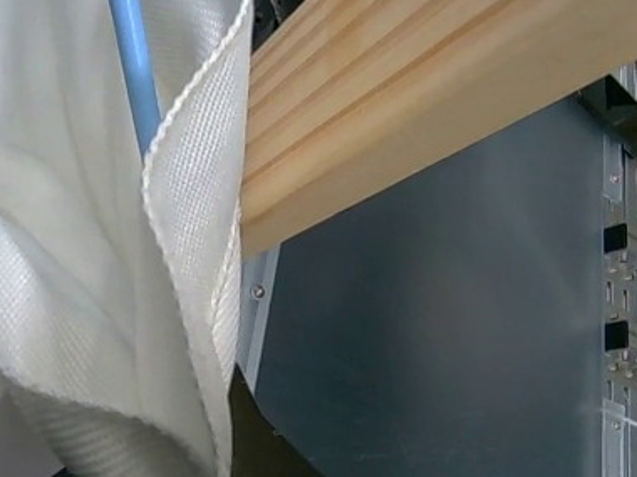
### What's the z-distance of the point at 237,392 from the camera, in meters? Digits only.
0.115

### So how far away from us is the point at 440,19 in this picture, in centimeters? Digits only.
11.2

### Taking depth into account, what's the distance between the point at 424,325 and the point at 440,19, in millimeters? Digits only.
513

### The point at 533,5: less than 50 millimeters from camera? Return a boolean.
false

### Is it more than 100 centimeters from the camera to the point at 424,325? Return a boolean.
false

